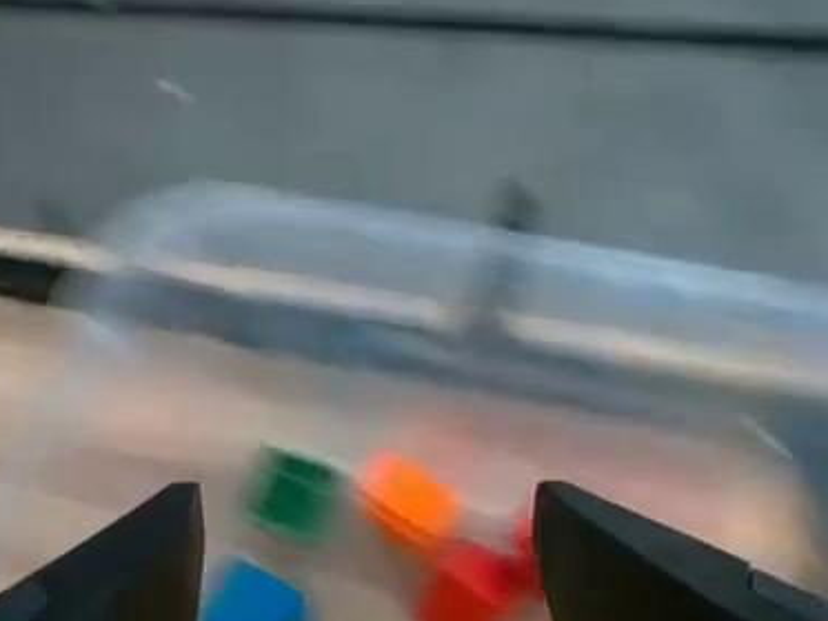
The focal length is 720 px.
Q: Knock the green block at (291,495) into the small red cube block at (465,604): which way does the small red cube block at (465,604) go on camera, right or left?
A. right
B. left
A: A
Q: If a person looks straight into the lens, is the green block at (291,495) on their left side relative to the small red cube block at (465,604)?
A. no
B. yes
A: A
